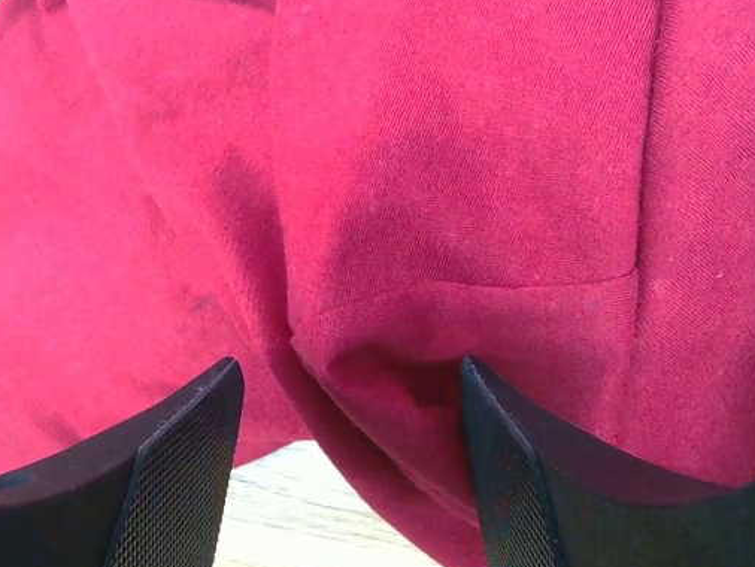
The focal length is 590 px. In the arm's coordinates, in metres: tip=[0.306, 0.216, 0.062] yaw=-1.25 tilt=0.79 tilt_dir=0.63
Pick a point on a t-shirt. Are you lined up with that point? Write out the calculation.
T-shirt: pixel (345, 163)
Where the gripper would land if lowered vertically: (347, 371)
Offset right in the picture ≈ 0.002 m
Offset up in the picture ≈ 0.052 m
Picture right, in the arm's axes = (cos(yaw), sin(yaw)) = (cos(-1.25), sin(-1.25)) = (0.315, -0.949)
Picture up, in the arm's axes = (-sin(yaw), cos(yaw)) = (0.949, 0.315)
Move = offset right × picture right + offset up × picture up = 0.002 × (0.315, -0.949) + 0.052 × (0.949, 0.315) = (0.050, 0.014) m
New position = tip + move = (0.306, 0.216) + (0.050, 0.014) = (0.356, 0.230) m
Length of the move = √(0.050² + 0.014²) = 0.052 m
Lined up (within 0.02 m)? 0.052 ≥ 0.02, so no
